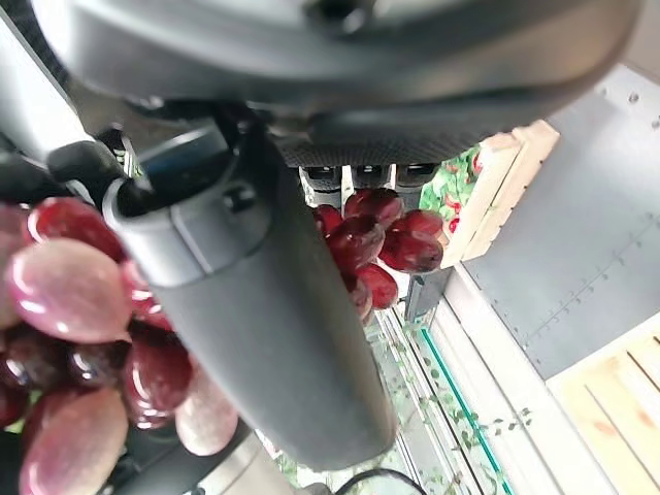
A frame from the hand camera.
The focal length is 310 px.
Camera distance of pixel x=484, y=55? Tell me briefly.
4 cm, roughly.
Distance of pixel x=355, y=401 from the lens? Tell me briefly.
The depth is 7 cm.
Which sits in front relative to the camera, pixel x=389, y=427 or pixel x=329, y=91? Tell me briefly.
I'd say pixel x=329, y=91.
